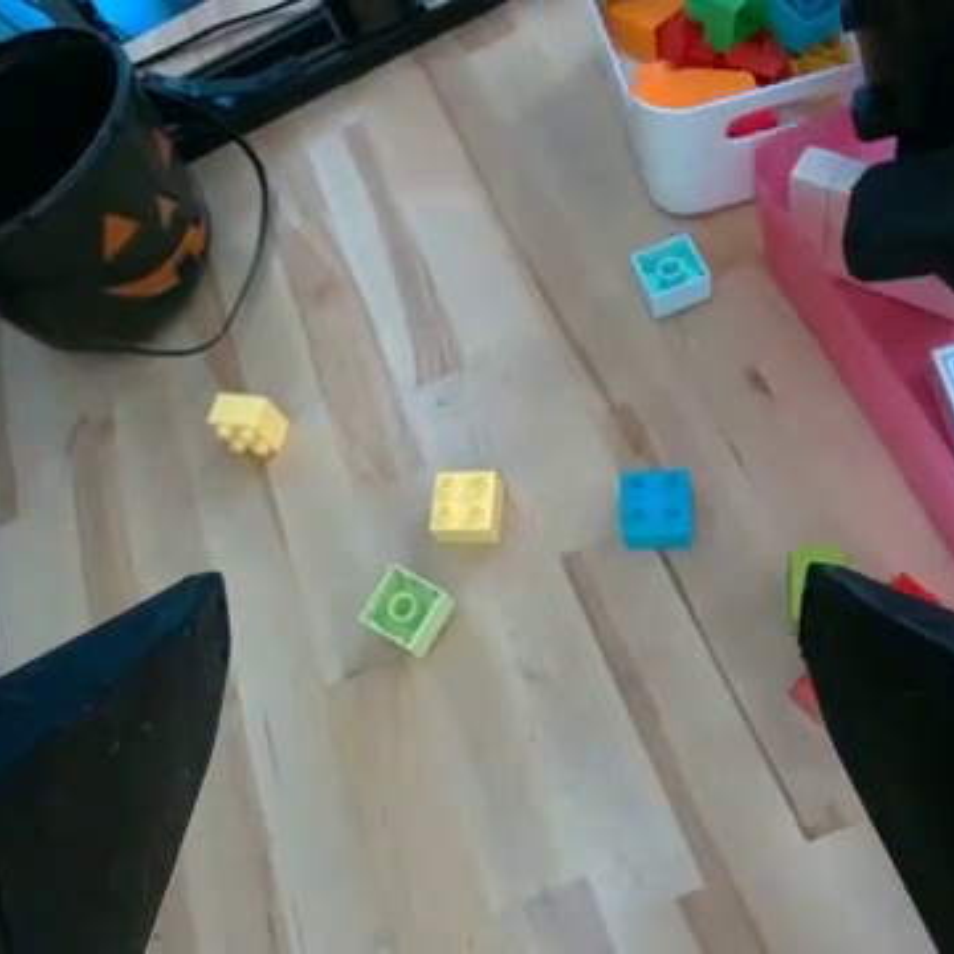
(1) If a reach ended at the blue block at pixel (655, 491) instead of the yellow block at pixel (467, 507), which way must the arm go to fix it, left or right?
Solution: left
(2) Taking error as where the robot ended minus where it should be, in image x increasing rightward: if it should be at the blue block at pixel (655, 491) but ended at the yellow block at pixel (467, 507), is the error negative or positive?
Solution: negative
